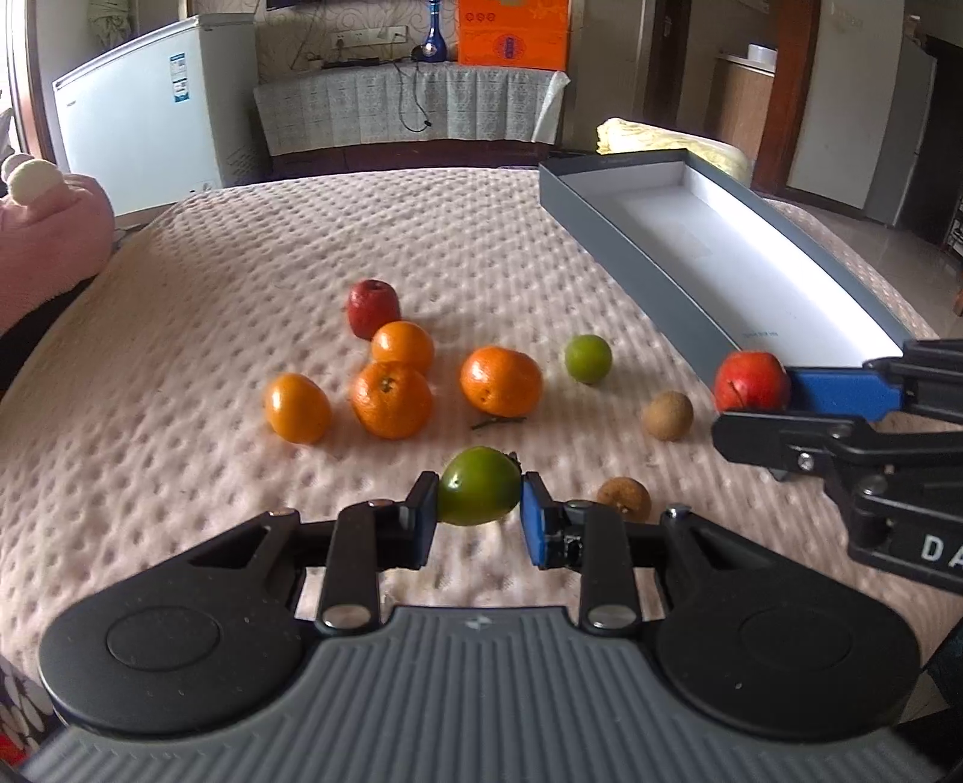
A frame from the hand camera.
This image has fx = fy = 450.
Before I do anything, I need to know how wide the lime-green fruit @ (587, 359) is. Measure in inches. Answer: 1.1
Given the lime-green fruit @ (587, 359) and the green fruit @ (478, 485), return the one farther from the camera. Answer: lime-green fruit
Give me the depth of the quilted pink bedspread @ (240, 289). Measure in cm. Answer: 31.5
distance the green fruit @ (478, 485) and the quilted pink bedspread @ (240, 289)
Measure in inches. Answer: 10.9
